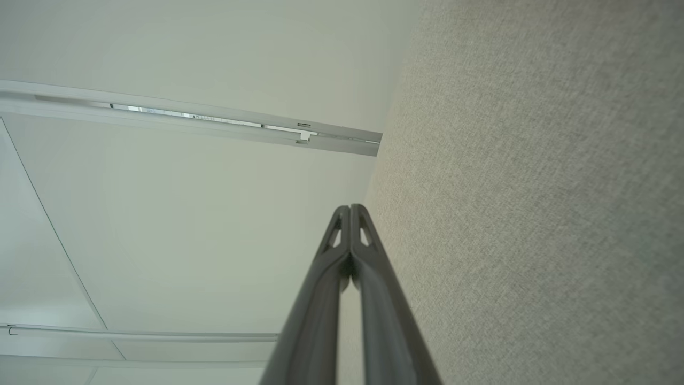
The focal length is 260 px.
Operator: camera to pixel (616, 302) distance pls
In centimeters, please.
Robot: Close to 10.5 cm.
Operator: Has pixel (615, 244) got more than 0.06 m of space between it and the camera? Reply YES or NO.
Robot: YES
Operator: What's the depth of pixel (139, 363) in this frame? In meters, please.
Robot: 1.184 m from the camera.
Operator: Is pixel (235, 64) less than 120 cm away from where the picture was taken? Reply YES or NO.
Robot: YES
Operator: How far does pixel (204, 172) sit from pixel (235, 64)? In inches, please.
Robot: They're about 12.5 in apart.
